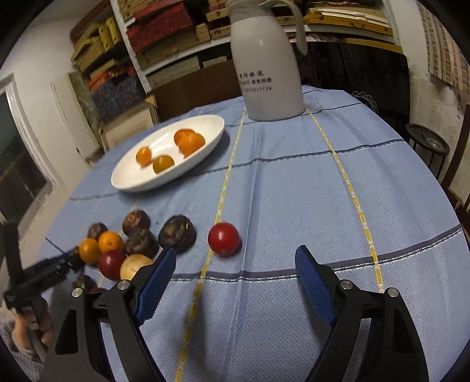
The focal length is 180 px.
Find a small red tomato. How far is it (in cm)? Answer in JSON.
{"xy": [222, 238], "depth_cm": 15.1}
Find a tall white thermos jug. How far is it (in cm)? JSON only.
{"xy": [263, 56], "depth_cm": 25.8}
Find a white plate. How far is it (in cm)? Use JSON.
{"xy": [129, 177], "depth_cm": 32.9}
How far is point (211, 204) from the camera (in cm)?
21.8
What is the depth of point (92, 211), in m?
0.31
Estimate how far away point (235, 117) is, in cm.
41.8
